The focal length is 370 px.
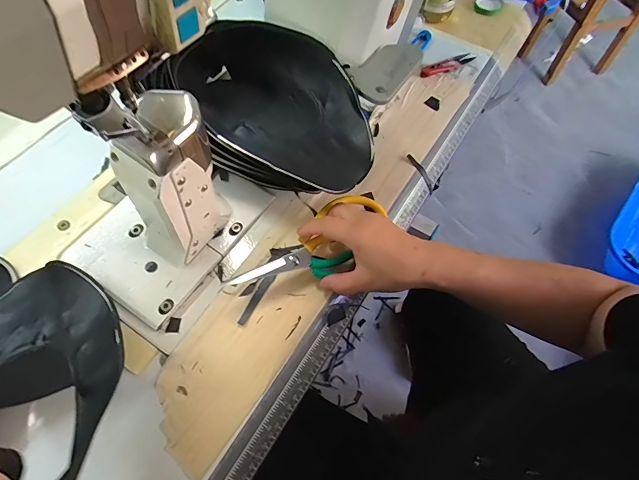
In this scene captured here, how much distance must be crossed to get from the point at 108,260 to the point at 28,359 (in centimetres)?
11.2

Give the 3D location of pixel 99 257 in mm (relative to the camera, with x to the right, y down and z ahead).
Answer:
(-237, 19, 395)

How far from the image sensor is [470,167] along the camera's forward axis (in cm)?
148.7

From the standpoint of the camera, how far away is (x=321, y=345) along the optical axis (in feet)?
1.286

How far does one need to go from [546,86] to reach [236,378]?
205.1 centimetres

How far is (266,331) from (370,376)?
79.3cm

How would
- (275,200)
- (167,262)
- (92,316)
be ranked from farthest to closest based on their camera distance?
(275,200), (167,262), (92,316)

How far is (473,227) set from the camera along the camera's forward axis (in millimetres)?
1350

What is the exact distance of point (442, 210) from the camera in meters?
1.354

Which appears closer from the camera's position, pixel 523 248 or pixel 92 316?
pixel 92 316

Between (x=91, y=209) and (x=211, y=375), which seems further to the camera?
(x=91, y=209)

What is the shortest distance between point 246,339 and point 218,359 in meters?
0.033

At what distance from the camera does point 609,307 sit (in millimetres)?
331

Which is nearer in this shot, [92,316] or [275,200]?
[92,316]

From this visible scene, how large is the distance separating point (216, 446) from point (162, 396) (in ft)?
0.234

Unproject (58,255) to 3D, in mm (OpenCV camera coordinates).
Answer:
(-282, 16, 398)

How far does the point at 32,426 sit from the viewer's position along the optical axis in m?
0.356

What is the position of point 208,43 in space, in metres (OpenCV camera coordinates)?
(-0.124, -0.221, 0.412)

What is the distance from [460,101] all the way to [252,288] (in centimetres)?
40.9

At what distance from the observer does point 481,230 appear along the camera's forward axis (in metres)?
1.351

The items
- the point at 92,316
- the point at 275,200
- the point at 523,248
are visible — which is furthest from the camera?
the point at 523,248

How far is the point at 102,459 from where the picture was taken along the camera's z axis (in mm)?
325

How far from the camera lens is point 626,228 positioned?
1.284 meters
